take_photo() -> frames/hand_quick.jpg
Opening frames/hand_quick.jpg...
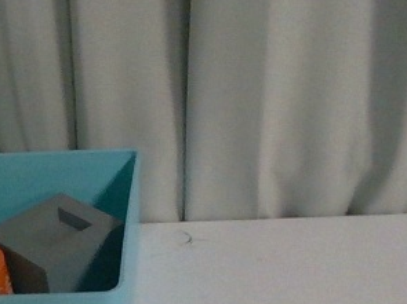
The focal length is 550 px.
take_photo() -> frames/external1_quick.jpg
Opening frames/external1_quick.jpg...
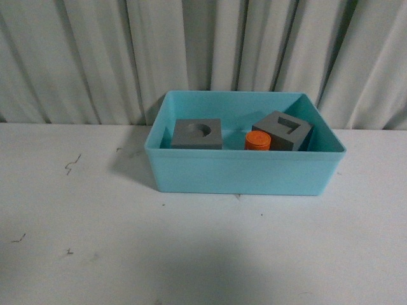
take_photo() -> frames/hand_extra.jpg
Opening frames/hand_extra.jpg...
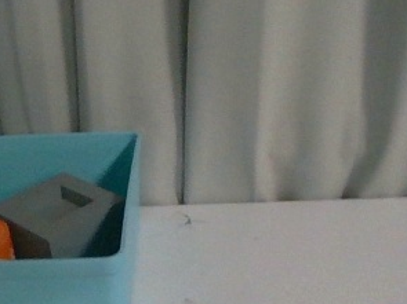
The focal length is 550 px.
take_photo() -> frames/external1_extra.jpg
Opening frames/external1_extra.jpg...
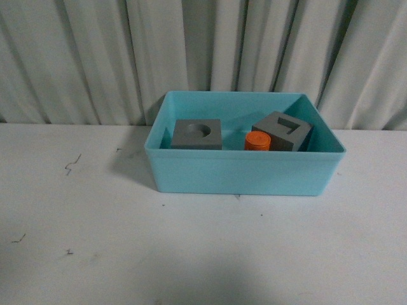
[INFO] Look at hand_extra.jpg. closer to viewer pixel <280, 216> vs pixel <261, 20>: Pixel <261, 20>.
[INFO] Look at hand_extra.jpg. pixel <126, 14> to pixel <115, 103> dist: 9 centimeters.
